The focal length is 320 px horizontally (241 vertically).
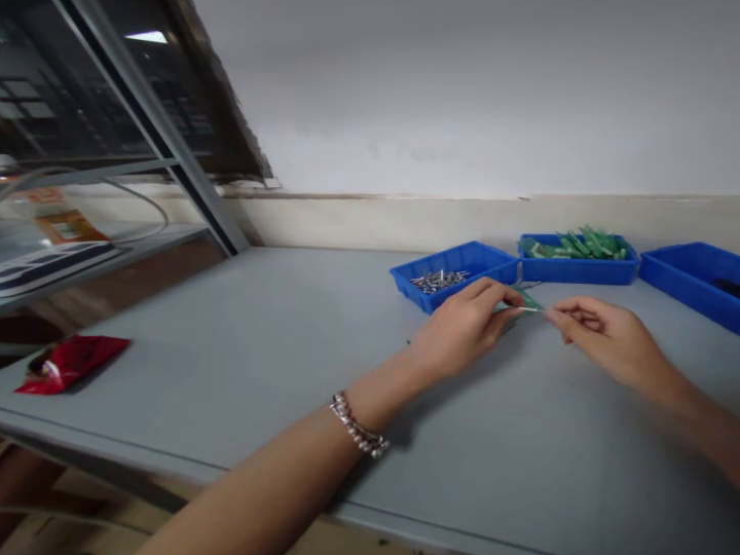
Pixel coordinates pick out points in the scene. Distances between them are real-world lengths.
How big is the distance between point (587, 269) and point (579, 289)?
40 millimetres

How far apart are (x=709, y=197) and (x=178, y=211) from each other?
97.9cm

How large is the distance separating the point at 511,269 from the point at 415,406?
22.3 centimetres

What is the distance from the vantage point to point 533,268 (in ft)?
1.239

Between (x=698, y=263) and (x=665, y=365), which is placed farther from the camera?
(x=698, y=263)

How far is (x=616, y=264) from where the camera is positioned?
33.1cm

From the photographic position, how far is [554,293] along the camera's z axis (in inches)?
14.42

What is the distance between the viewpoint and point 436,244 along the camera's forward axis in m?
0.539

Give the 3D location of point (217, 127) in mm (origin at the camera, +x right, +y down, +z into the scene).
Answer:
(-252, -339, 584)

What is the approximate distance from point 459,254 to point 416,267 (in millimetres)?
72

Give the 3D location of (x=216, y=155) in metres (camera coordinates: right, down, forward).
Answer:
(-0.273, -0.299, 0.642)

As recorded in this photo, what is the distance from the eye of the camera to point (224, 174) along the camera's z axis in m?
0.661

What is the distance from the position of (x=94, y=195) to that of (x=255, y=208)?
50.1 centimetres

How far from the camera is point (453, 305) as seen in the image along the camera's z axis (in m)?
0.253

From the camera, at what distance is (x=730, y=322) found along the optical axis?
24.6 centimetres

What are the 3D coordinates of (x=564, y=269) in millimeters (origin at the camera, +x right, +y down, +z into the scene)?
(246, -8, 360)

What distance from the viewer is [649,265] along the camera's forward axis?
32.9cm

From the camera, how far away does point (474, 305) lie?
0.243 metres

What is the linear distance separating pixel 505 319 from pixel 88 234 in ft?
2.466
